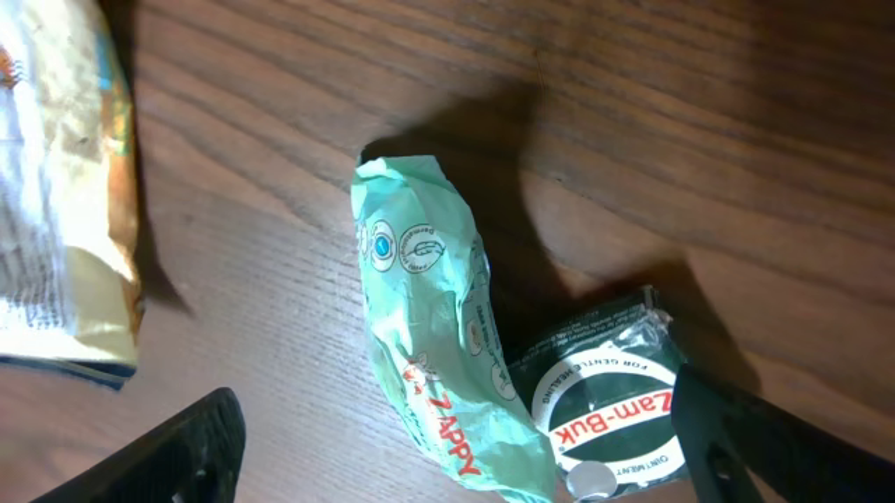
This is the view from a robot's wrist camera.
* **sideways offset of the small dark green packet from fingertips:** right by 0.051 m
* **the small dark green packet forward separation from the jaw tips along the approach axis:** 0.051 m
